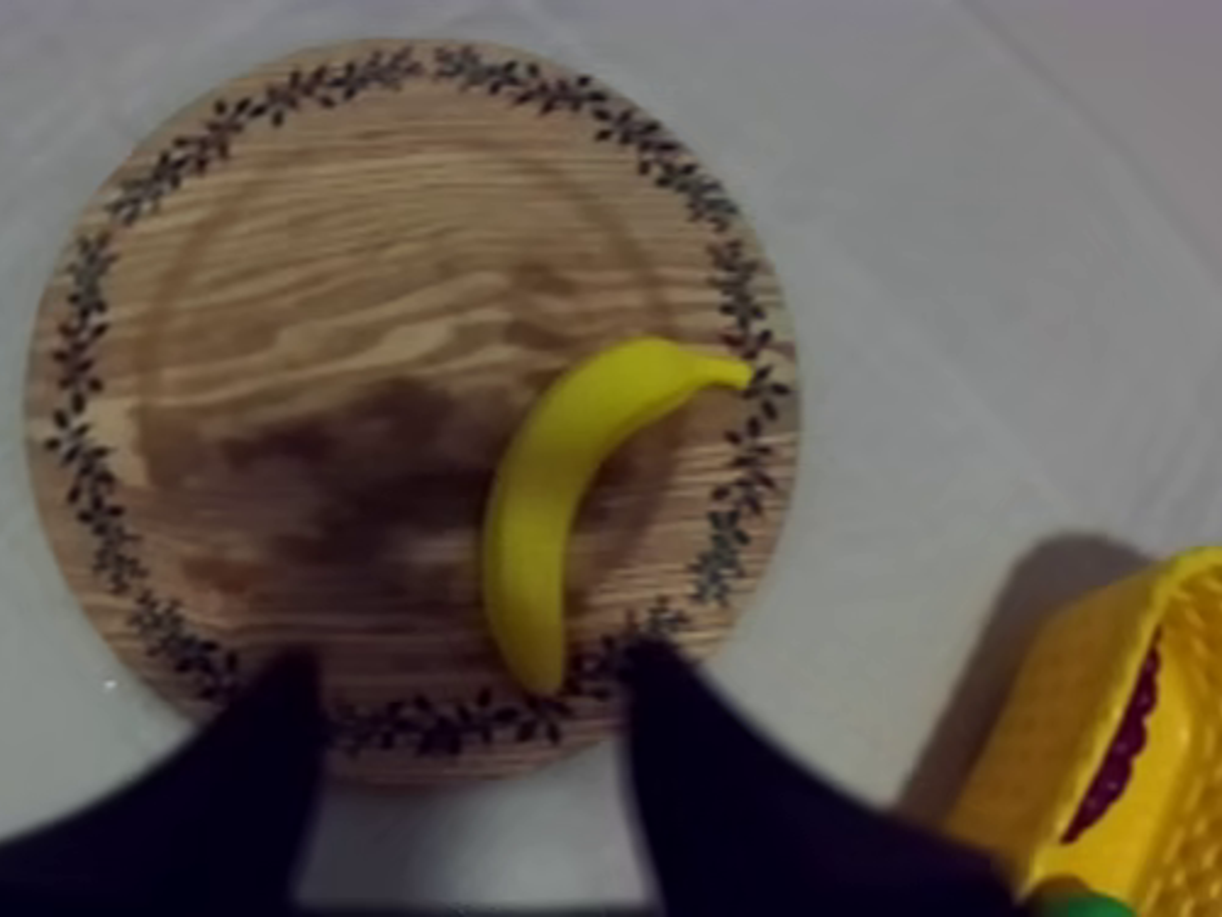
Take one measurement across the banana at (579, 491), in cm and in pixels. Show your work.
Actual span ~ 12.2 cm
Edge pixels: (491, 633), (671, 345)
Apparent span = sqrt((671 - 491)**2 + (633 - 345)**2) = 340 px
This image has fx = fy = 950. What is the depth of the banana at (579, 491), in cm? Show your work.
Depth = focal length * actual span / apparent span = 950 * 12.2 / 340 = 34.1 cm
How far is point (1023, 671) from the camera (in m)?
0.35
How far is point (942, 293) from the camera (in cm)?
39.1
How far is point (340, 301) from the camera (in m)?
0.36
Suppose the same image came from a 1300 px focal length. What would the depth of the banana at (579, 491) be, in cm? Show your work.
Depth = focal length * actual span / apparent span = 1300 * 12.2 / 340 = 46.6 cm
